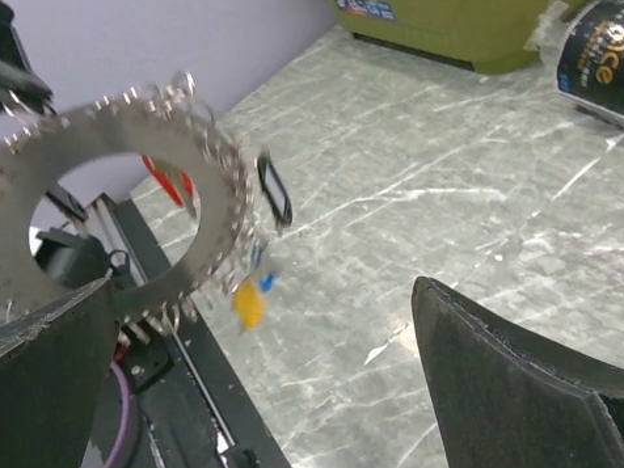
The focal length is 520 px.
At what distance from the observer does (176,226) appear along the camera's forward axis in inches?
27.54

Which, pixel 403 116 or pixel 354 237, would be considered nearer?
pixel 354 237

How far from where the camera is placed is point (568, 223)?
46.3cm

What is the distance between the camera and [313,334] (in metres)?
0.499

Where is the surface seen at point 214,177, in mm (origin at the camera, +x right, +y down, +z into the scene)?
(-45, -26, 233)

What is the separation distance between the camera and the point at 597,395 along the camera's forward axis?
0.068 meters

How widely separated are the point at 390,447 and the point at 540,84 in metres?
0.420

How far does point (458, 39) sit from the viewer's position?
60.2cm

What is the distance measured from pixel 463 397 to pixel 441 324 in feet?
0.066

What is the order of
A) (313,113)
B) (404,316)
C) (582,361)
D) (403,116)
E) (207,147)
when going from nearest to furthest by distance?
(582,361), (207,147), (404,316), (403,116), (313,113)

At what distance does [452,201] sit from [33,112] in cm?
41.6

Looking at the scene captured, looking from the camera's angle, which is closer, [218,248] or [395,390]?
[218,248]

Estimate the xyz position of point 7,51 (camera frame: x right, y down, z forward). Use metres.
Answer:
(-0.147, -0.088, 0.236)

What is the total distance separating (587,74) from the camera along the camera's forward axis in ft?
1.546

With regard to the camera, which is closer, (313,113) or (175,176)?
(175,176)

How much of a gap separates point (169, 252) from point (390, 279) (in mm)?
312

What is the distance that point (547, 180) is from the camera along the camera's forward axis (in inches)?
19.67

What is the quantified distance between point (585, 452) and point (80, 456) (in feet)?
0.355

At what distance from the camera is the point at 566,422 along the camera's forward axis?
0.235ft

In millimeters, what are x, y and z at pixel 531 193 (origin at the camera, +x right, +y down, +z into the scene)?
(207, -39, 498)

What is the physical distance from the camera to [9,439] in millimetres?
89

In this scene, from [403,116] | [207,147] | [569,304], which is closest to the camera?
[207,147]

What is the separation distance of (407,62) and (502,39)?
0.156 metres
